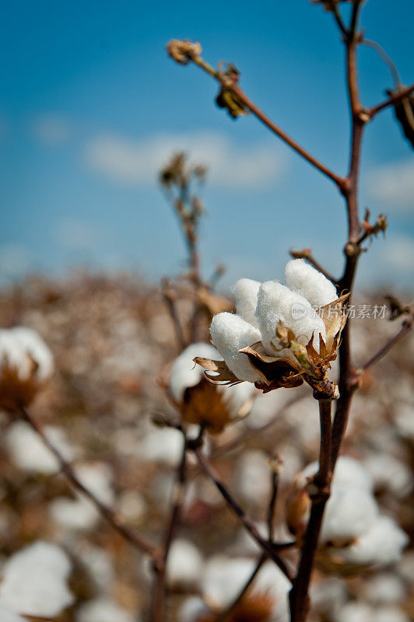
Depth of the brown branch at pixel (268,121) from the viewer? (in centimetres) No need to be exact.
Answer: ~41 centimeters
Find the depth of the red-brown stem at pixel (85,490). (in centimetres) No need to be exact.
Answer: ~53 centimeters
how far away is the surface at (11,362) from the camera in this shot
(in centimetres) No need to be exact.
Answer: ~58 centimeters
